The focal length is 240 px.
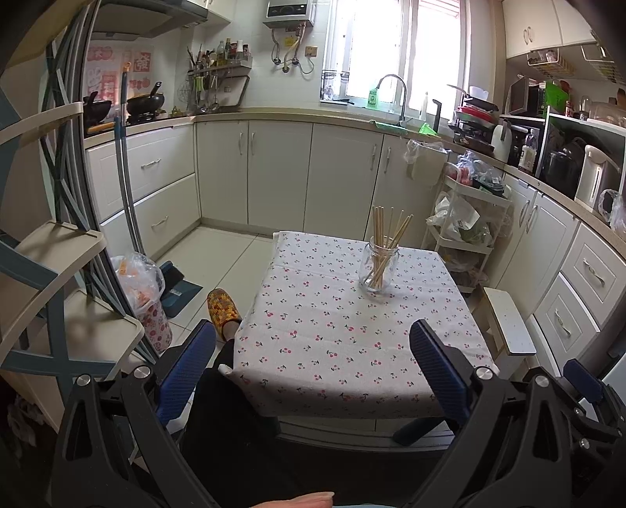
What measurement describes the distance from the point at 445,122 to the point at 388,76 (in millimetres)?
594

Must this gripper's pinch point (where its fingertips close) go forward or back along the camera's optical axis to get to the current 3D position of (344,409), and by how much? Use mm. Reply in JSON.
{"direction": "forward", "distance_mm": 210}

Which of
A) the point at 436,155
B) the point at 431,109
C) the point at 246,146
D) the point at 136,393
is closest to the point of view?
the point at 136,393

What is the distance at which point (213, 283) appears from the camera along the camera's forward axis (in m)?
1.155

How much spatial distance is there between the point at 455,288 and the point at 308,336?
44.0 centimetres

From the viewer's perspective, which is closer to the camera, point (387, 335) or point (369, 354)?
point (369, 354)

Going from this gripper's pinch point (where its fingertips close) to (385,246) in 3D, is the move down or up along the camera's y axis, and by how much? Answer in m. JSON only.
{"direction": "up", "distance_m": 0.052}

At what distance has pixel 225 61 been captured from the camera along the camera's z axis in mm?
1283

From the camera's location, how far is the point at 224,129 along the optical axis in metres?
1.222

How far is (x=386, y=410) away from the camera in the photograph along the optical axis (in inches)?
13.21

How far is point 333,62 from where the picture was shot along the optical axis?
4.560 ft

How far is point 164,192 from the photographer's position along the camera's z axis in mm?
1147

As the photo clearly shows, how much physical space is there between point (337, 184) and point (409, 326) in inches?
38.77

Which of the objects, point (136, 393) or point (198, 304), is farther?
point (198, 304)

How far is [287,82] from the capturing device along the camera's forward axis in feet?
4.795

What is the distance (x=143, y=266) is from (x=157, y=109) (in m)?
1.075

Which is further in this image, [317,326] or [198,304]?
[198,304]

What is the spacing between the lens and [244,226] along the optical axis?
155.9 centimetres

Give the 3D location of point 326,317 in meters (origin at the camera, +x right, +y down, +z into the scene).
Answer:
(0.030, 0.128, 0.475)

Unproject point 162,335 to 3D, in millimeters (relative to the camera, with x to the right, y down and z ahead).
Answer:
(-562, 306, 752)

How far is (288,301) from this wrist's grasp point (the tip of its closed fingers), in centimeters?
38.0

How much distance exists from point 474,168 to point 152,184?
1.628 metres

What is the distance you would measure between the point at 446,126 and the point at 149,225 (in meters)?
2.070

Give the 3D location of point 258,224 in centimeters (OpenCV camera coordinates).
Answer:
(-34.7, -19.2, 153.6)

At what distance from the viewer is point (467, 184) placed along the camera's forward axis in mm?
905

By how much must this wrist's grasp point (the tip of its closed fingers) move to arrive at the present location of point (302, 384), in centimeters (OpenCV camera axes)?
(-1.4, 16.9, 20.9)

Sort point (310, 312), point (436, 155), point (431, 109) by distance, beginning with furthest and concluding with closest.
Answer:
point (431, 109)
point (436, 155)
point (310, 312)
